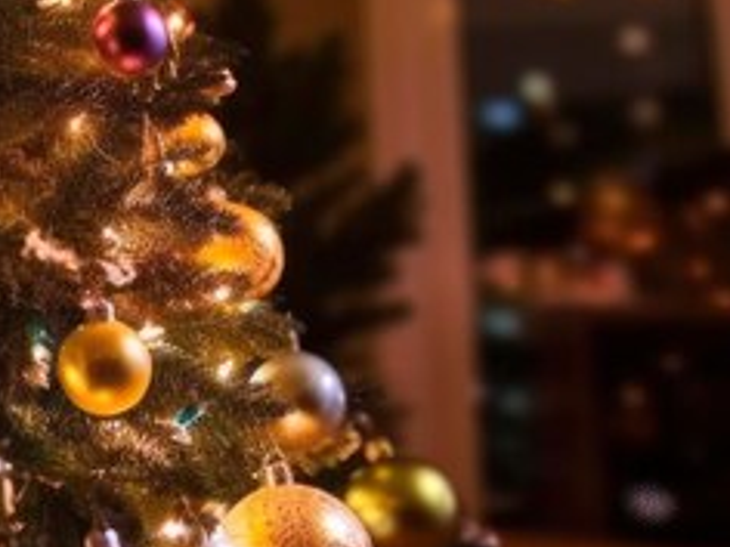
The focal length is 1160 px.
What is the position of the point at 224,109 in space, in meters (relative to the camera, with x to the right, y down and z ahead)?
(-0.20, -0.24, 1.66)

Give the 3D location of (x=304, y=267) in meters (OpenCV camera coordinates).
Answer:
(-0.09, -0.01, 1.70)

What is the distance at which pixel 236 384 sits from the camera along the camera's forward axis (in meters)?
0.82

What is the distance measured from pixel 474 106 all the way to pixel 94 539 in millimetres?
1807

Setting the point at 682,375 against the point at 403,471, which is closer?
the point at 403,471

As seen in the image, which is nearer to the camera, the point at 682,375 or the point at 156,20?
the point at 156,20

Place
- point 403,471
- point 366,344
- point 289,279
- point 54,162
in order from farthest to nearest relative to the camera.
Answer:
point 366,344, point 289,279, point 403,471, point 54,162

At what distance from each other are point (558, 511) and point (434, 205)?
0.61 m

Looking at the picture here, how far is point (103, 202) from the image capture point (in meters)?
0.77

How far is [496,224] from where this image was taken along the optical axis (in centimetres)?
233

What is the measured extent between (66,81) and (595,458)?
4.22 feet

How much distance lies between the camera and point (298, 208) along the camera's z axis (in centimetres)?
170

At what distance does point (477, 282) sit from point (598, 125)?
405mm

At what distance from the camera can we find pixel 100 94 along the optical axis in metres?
0.78

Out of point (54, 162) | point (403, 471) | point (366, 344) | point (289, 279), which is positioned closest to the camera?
point (54, 162)

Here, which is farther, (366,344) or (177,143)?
(366,344)

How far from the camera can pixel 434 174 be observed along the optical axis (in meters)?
2.29

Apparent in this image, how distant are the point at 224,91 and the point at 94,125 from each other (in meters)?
0.10

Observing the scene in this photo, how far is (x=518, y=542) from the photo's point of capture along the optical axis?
137 cm

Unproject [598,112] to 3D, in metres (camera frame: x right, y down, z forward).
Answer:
(0.45, -0.32, 2.40)

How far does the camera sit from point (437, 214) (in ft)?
7.48

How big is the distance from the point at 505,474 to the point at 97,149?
5.20 ft

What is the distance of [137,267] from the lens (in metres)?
0.80
